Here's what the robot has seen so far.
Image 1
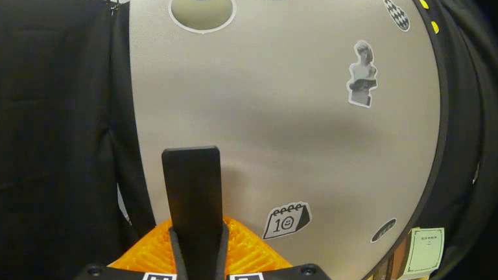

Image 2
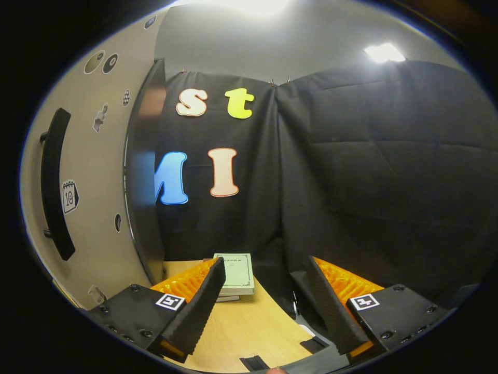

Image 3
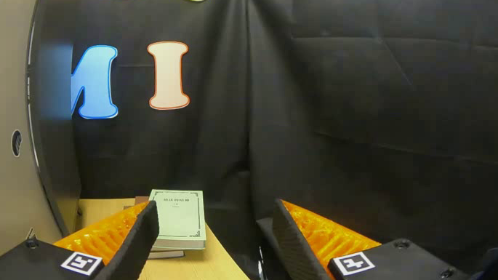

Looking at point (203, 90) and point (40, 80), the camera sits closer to point (40, 80).
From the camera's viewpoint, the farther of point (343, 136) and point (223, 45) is point (223, 45).
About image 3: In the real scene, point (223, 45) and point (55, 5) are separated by 25 inches, point to point.
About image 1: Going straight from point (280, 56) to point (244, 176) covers 4 inches.
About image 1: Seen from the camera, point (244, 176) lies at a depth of 6 inches.
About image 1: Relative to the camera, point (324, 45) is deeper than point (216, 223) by 1 inch.
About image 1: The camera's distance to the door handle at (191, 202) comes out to 4 inches.
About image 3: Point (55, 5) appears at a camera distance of 9 inches.
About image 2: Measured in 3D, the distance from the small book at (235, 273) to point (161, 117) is 36 inches.
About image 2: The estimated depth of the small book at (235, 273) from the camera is 21 inches.
